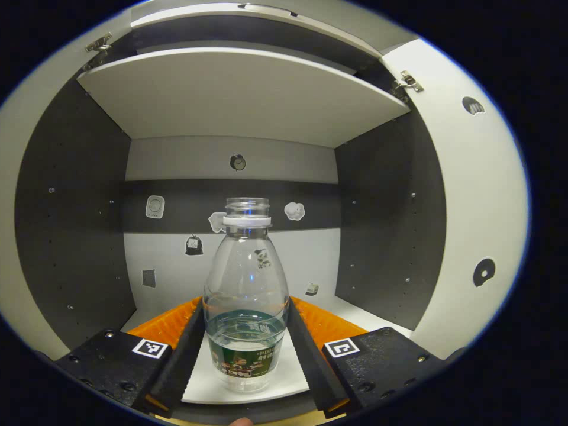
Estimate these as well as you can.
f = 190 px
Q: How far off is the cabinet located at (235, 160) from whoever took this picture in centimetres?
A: about 36 cm
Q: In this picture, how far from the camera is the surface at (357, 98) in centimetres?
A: about 23 cm
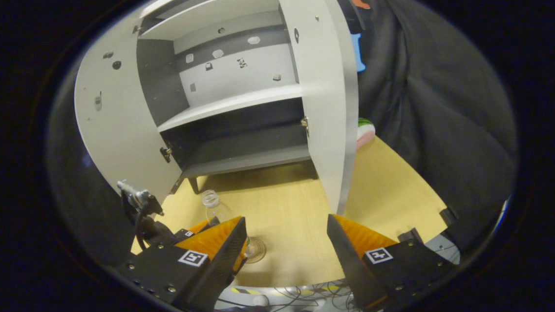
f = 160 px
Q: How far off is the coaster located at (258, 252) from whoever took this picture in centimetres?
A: about 34 cm
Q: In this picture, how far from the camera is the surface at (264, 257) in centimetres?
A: about 34 cm
